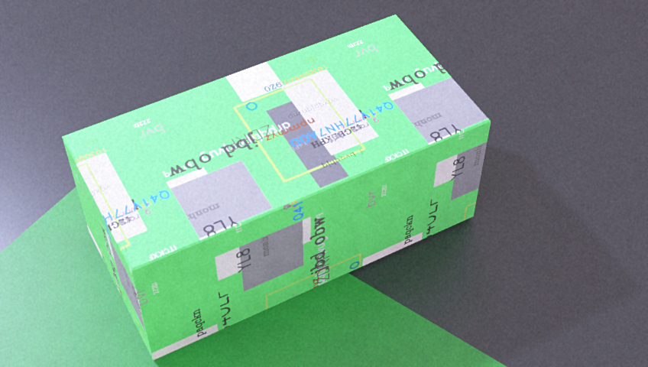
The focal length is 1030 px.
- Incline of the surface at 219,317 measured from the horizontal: 90 deg
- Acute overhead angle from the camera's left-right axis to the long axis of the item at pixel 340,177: 29 deg
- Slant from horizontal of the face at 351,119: 0 deg
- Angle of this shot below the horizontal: 50 deg
